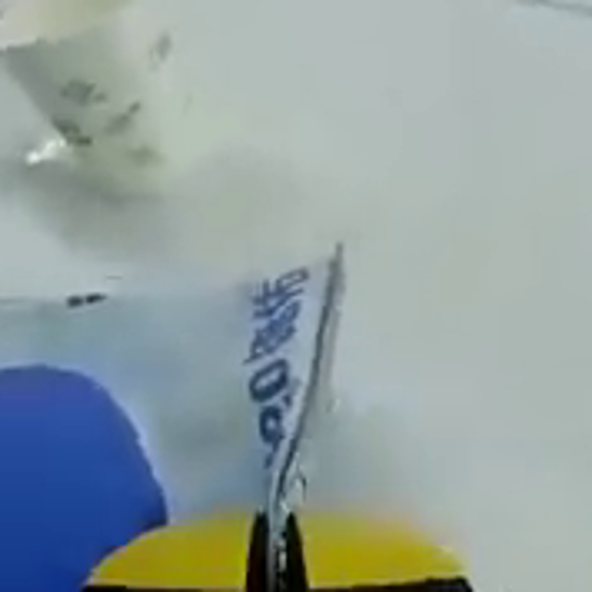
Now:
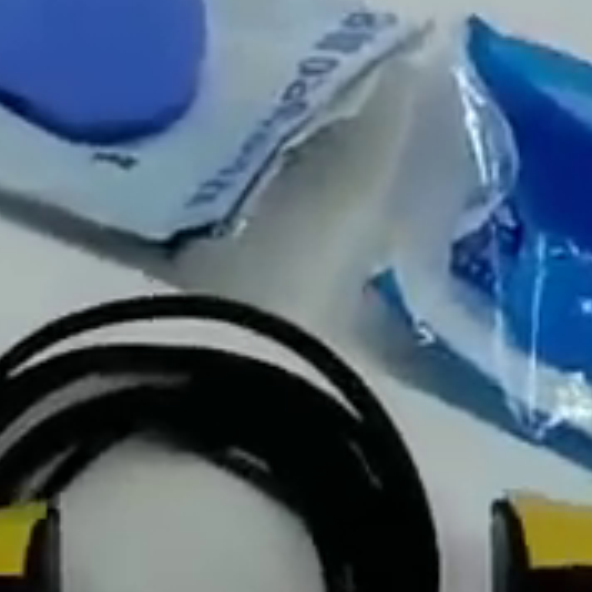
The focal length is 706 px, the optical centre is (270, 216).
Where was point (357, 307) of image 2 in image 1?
out of view
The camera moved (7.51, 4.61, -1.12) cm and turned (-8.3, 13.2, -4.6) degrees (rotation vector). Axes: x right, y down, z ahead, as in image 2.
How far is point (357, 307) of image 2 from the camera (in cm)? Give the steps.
In image 1: out of view, so can't triangulate
Depth by eye: about 16.6 cm
